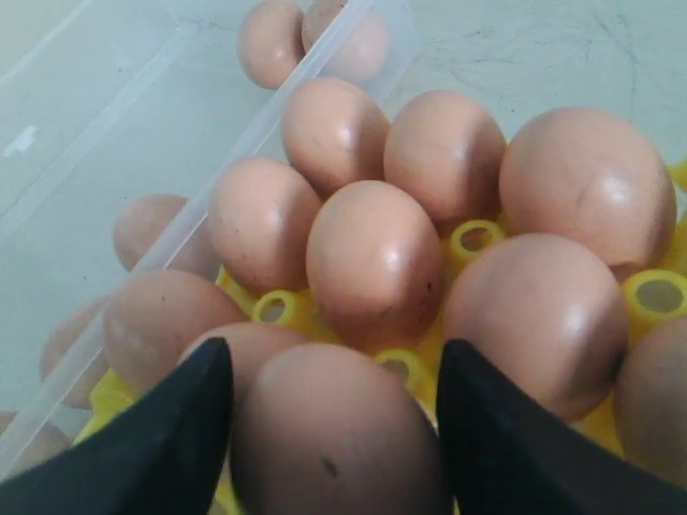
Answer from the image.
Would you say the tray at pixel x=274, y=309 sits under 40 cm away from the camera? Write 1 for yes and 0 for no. 1
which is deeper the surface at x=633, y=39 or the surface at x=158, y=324 the surface at x=633, y=39
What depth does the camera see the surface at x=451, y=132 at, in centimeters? 15.7 cm
